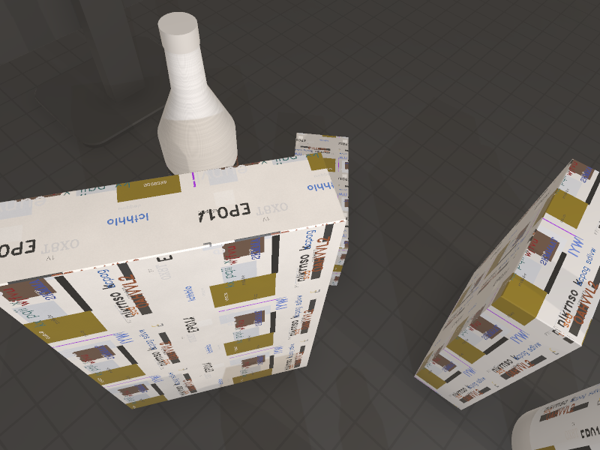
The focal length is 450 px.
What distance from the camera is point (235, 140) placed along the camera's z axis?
17.95 inches

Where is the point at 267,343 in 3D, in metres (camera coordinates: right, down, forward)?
(-0.030, 0.108, 0.410)

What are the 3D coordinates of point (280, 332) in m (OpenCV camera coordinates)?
(-0.017, 0.094, 0.394)

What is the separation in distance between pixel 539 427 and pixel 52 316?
0.44 meters

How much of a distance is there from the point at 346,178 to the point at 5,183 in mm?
468

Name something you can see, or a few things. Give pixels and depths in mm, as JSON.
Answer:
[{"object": "box", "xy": [177, 274], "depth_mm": 261}]

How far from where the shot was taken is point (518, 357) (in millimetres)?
363

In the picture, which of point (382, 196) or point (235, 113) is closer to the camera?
point (382, 196)

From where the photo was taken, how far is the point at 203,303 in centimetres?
30.3

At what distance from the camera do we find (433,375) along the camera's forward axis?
0.48 meters

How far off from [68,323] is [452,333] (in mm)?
333

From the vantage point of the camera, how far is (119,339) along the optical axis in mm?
318

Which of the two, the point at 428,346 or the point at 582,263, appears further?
the point at 428,346

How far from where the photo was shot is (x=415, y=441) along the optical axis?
480mm

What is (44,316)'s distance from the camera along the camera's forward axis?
0.863 ft

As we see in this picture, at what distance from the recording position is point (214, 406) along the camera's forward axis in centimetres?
48.6

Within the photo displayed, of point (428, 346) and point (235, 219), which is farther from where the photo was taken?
point (428, 346)

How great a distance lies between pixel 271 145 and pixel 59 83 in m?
0.36
